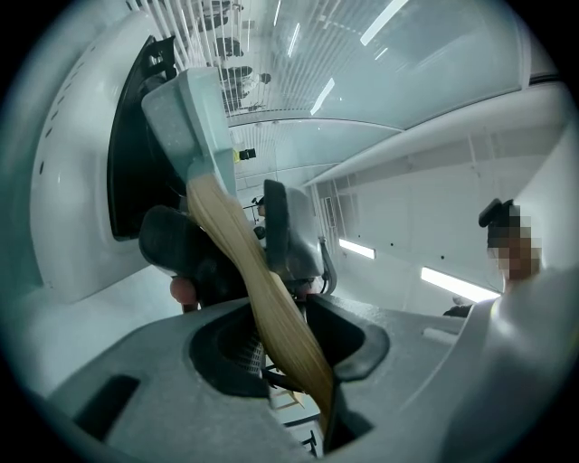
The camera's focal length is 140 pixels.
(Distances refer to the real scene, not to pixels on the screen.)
distance the point at <378, 150> to the point at <374, 162>:
0.78 metres.
farther target (the point at <277, 116>, the point at <347, 290>):
The point at <347, 290>.
the point at <363, 232> range from camera:
3.18 metres.
camera-to-point at <378, 150> distance:
1.38 metres.
estimated 3D distance, the point at <277, 116> to the point at <361, 232>:
3.30 metres.
the point at <374, 162> or the point at <361, 232> nearer camera:
The point at <374, 162>.
camera depth of the point at <364, 234>:
3.16 metres.
